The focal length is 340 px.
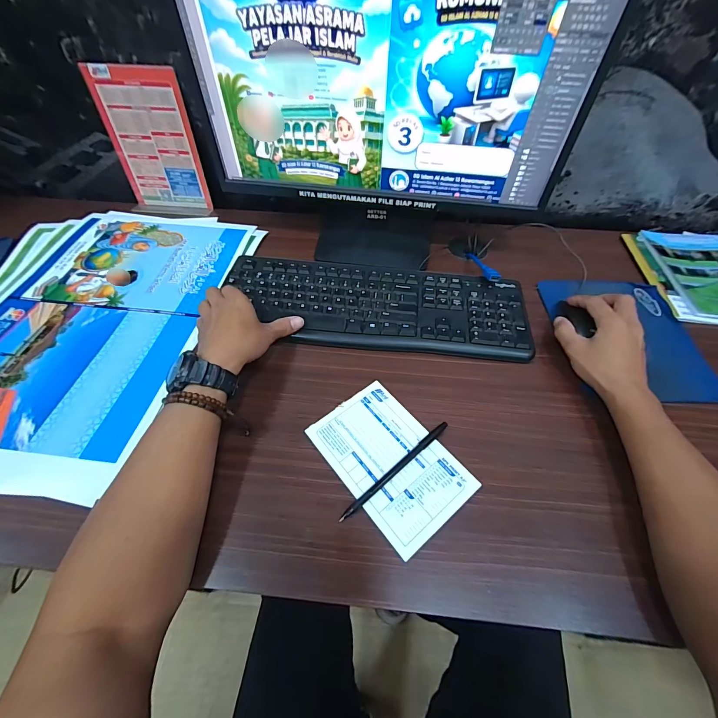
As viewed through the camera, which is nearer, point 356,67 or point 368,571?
point 368,571

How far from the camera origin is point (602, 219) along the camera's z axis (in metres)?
0.641

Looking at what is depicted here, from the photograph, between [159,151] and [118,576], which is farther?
[159,151]

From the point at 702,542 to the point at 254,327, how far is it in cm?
45.5

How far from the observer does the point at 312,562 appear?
0.305 m

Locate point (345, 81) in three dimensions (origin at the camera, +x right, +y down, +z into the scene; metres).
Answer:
(-0.017, -0.344, 0.416)

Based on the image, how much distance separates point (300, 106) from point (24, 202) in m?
0.693

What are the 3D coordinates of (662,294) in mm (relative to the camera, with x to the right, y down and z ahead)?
(454, -97, 502)

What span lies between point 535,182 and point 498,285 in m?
0.147

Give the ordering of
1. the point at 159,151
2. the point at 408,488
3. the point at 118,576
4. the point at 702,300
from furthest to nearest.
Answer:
the point at 159,151, the point at 702,300, the point at 408,488, the point at 118,576

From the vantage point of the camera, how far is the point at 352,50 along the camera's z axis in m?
0.392

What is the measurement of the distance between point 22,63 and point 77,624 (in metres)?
0.797

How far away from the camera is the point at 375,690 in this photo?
0.798 m

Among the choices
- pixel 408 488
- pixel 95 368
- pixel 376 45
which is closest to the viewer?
pixel 408 488

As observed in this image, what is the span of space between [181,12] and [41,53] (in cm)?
31.6

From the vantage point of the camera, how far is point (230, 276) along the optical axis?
510 mm

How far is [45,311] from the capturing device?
48.3 centimetres

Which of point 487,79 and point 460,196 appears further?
point 460,196

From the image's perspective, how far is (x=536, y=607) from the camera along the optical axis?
0.950 ft

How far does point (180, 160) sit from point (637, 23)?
0.703 meters

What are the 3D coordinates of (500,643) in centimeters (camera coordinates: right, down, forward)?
(20.4, 41.0, 48.3)

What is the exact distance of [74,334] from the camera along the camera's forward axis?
1.507 feet

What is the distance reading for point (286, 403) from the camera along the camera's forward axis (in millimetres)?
401
